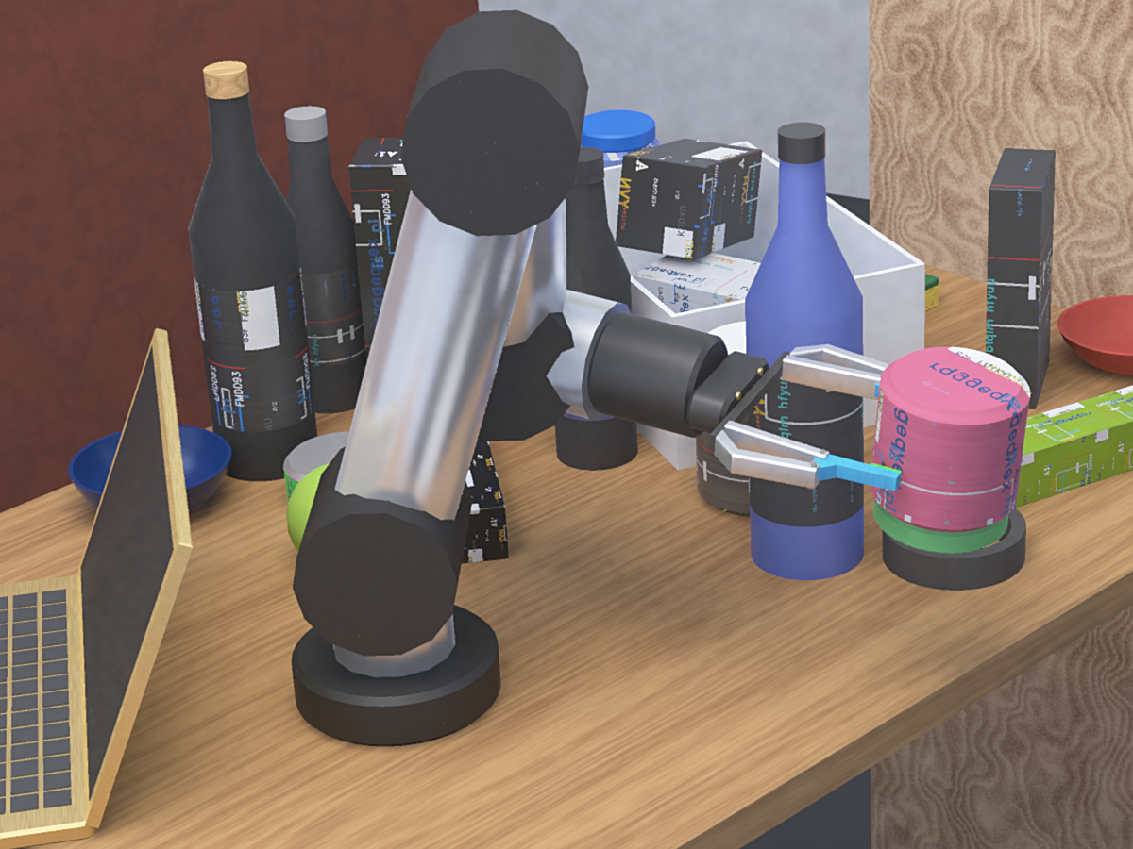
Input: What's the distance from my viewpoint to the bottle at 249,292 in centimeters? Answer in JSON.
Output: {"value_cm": 189}
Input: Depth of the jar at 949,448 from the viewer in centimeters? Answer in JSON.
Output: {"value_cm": 153}
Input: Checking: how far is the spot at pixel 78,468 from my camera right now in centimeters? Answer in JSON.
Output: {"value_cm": 192}
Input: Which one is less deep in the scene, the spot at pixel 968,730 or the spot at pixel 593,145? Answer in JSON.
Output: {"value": "spot at pixel 593,145"}
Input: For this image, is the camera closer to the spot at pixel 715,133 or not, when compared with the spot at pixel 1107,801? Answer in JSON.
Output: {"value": false}
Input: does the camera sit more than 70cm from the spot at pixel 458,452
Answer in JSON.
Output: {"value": true}
